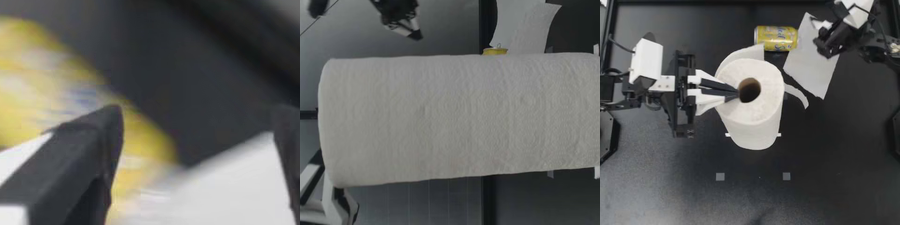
| point (266, 122) distance from lens | 393 mm |
| point (196, 47) distance from lens | 416 mm |
| point (267, 116) distance from lens | 395 mm |
| point (139, 205) distance from lens | 323 mm |
| point (254, 19) distance from lens | 425 mm |
| point (215, 104) distance from lens | 395 mm |
| point (129, 22) distance from viewpoint | 418 mm |
| point (215, 104) distance from point (267, 116) | 36 mm |
